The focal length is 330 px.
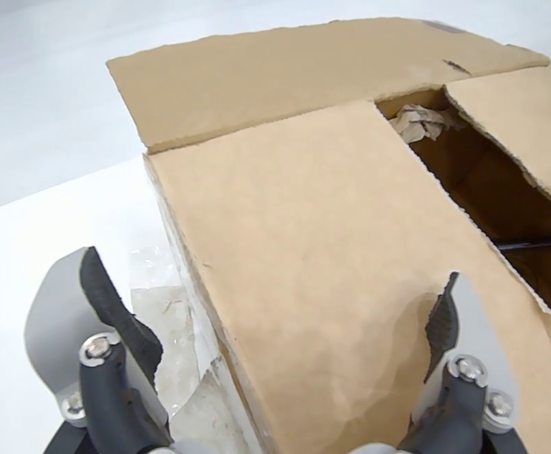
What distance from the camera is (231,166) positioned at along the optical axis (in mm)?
144

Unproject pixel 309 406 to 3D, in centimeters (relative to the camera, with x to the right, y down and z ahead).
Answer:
(1.0, 5.3, 9.2)

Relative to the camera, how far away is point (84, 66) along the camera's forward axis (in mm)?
1505

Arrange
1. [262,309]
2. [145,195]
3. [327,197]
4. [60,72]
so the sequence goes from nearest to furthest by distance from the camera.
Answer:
1. [262,309]
2. [327,197]
3. [145,195]
4. [60,72]

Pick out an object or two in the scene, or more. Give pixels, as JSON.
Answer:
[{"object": "thin dark rod", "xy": [527, 244]}]

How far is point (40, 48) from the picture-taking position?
155.6cm

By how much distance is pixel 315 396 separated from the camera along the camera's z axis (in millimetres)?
94

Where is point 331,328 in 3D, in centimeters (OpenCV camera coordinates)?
(1.8, 3.3, 10.5)

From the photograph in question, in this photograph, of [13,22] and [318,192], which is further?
[13,22]

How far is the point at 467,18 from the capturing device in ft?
7.42

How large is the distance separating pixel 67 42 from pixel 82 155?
0.80m

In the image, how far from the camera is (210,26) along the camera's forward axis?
180.3 centimetres

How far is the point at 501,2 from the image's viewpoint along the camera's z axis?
8.263ft

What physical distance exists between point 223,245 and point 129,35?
195.6cm

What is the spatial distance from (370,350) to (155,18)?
214.5 cm

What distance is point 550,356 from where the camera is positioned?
10.2 cm

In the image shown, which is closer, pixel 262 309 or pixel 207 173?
pixel 262 309

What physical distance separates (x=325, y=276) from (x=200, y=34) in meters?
1.95
